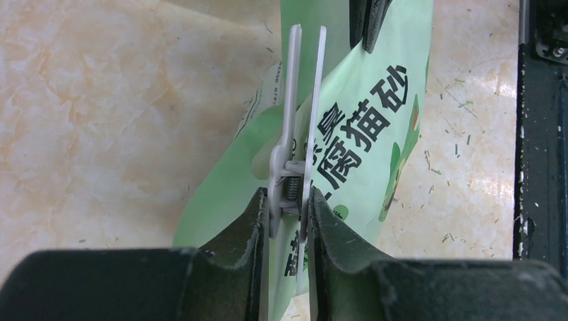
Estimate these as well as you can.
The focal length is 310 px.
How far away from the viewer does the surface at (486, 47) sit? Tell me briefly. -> About 0.431 meters.
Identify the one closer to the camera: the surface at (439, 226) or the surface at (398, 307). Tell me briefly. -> The surface at (398, 307), it seems.
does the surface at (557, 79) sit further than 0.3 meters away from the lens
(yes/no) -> yes
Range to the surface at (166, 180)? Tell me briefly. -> 0.321 meters from the camera.
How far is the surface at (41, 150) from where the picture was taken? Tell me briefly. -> Close to 0.308 meters.
